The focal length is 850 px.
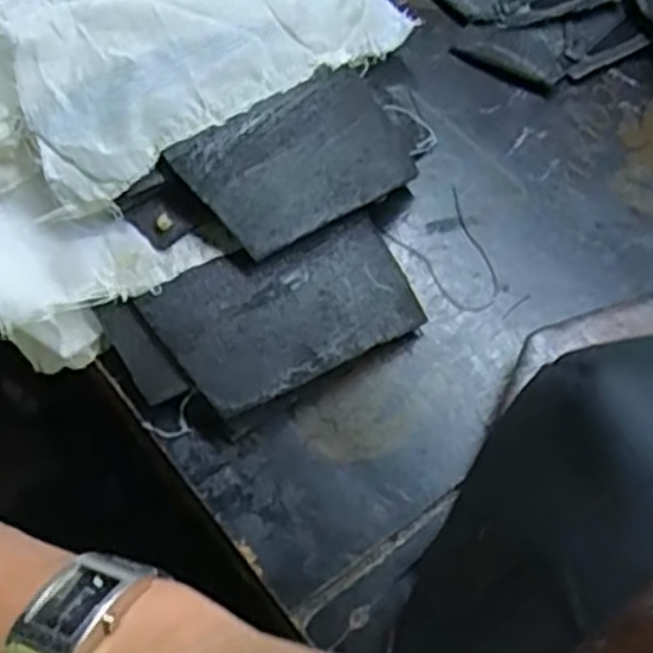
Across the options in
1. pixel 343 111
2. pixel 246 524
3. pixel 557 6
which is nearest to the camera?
pixel 246 524

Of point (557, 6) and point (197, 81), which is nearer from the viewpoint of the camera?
point (197, 81)

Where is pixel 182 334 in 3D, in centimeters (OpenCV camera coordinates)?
(-6.0, 0.3, 36.0)

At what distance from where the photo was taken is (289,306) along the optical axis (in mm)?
364

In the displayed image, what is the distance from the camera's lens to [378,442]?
36.6cm

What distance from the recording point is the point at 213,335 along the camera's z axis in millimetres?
360

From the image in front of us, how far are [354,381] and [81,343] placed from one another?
0.120 meters

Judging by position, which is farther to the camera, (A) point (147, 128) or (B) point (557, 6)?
(B) point (557, 6)

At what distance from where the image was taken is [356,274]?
374mm

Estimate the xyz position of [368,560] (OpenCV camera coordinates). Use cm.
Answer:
(1.7, 9.5, 34.8)

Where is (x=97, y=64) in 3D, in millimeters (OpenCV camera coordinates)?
(-101, -116, 380)

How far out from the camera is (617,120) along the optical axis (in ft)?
1.432

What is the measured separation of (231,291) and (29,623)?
0.175 meters

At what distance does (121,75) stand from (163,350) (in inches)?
4.86

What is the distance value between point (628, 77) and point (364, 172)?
0.549 feet

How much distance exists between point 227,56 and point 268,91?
0.025 meters

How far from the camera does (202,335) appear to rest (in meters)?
0.360

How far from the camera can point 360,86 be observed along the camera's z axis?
1.337 feet

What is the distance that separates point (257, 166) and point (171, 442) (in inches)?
4.84

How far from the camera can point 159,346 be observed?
14.35 inches

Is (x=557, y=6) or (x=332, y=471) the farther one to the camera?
(x=557, y=6)

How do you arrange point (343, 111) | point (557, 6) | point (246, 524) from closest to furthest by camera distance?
1. point (246, 524)
2. point (343, 111)
3. point (557, 6)

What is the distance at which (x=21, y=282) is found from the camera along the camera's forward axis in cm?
36.8
